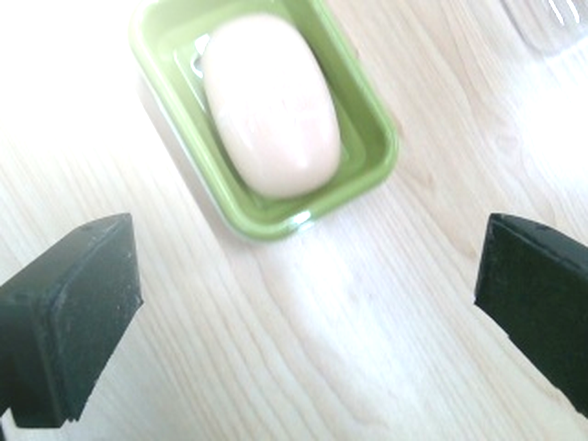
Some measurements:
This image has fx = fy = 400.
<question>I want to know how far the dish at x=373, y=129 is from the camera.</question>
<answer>20.2 cm</answer>
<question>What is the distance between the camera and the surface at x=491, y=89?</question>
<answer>24.7 cm</answer>
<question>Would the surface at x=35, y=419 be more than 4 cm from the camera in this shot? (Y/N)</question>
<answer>Y</answer>
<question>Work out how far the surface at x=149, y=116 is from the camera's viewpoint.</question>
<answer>21.3 cm</answer>
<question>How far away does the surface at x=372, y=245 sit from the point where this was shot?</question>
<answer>22.4 cm</answer>
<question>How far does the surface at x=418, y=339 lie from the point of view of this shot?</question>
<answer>22.2 cm</answer>
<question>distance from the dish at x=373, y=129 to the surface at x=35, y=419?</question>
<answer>17.9 cm</answer>
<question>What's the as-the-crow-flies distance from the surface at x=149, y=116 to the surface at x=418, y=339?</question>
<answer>19.0 cm</answer>
